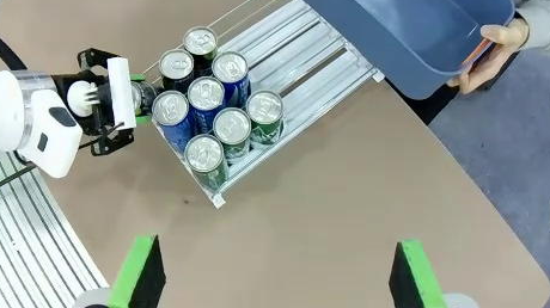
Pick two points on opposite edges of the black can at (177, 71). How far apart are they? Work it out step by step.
Physical size ~ 5.0 cm
Edge pixels: (159, 71), (193, 71)
Size in the image = 193 - 159 = 34 px
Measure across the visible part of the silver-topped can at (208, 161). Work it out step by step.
Physical size ~ 4.9 cm
Edge pixels: (191, 171), (224, 154)
Size in the image = sqrt((224 - 191)**2 + (171 - 154)**2) = 37 px
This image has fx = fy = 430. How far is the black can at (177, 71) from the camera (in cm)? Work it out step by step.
Depth = focal length * physical size / size in the image = 430 * 5.0 / 34 = 63.2 cm
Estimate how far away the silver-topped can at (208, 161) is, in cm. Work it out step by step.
Depth = focal length * physical size / size in the image = 430 * 4.9 / 37 = 56.9 cm
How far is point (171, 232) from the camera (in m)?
0.668
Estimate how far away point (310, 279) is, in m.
0.651
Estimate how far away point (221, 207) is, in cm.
68.3
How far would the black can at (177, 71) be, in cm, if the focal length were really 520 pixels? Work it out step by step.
Depth = focal length * physical size / size in the image = 520 * 5.0 / 34 = 76.5 cm
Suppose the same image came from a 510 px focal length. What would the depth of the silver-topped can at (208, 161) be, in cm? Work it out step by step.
Depth = focal length * physical size / size in the image = 510 * 4.9 / 37 = 67.5 cm
